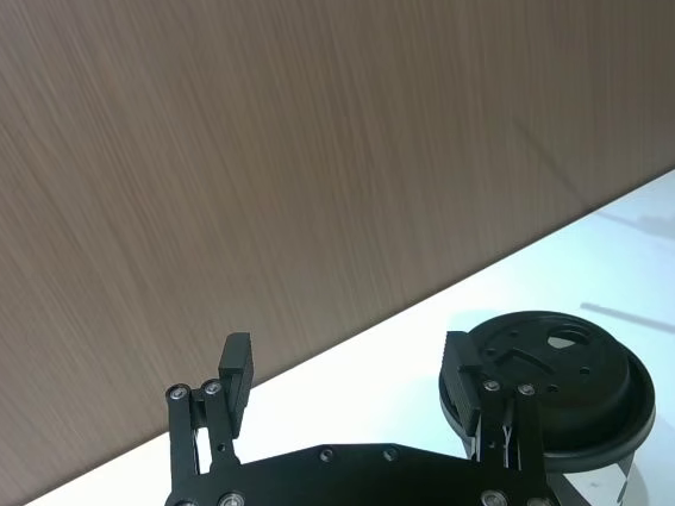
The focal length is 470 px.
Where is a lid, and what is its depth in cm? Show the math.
Pixel: (595, 393)
Endpoints: (508, 314), (626, 454)
Span in the image = sqrt((626 - 508)^2 + (454 - 314)^2) = 183 px
Physical span ≈ 7.8 cm
Depth = focal length * physical span / span in the image = 470 * 7.8 / 183 = 20.0 cm
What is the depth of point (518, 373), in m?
0.202
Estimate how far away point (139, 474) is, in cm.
35.9
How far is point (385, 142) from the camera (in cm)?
40.0
